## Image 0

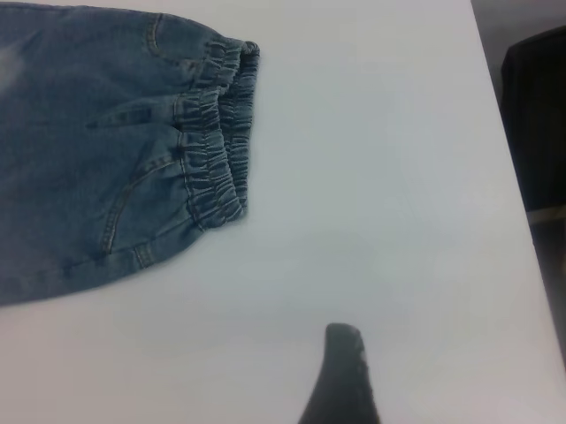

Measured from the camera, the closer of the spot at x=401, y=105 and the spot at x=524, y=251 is the spot at x=524, y=251.
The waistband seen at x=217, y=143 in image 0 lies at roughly 507 mm from the camera.
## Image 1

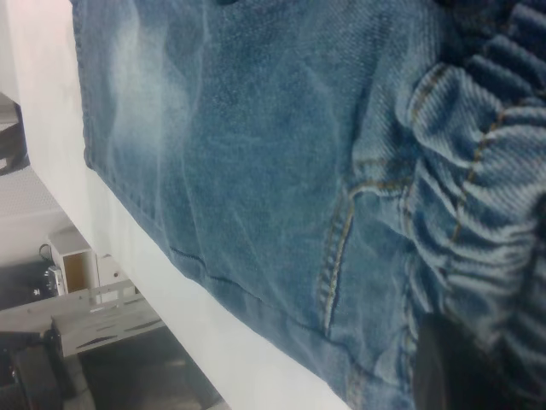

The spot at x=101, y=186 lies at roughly 525 mm from the camera.
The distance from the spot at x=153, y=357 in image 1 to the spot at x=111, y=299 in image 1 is 383 mm.
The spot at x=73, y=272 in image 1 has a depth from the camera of 3205 mm.
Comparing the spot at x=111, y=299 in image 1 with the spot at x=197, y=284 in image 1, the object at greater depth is the spot at x=111, y=299 in image 1.
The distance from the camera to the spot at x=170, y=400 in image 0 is 396 mm.
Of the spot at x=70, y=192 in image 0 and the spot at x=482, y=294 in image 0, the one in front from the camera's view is the spot at x=482, y=294 in image 0.
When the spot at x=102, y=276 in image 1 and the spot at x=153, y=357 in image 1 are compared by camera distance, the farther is the spot at x=102, y=276 in image 1.
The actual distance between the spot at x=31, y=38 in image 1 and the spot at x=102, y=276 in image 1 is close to 2838 mm.
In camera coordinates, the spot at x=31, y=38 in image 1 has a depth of 665 mm.
